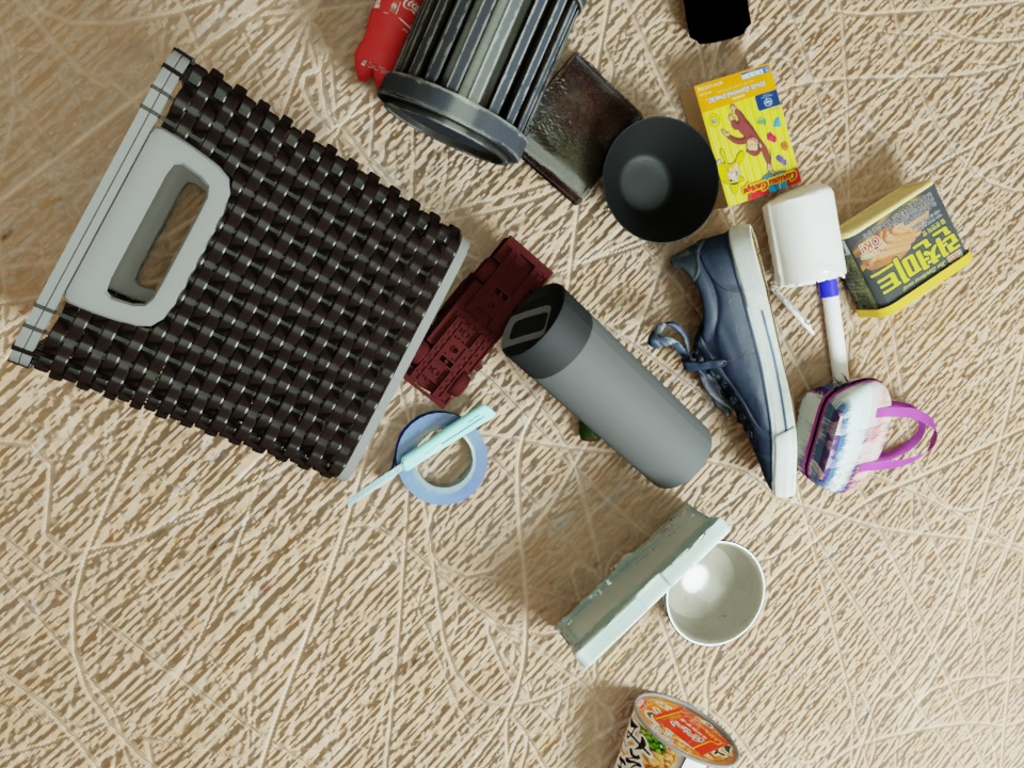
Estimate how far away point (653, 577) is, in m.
0.976
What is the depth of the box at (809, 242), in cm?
104.2
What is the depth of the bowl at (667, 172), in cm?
99.6
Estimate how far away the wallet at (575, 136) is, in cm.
98.0
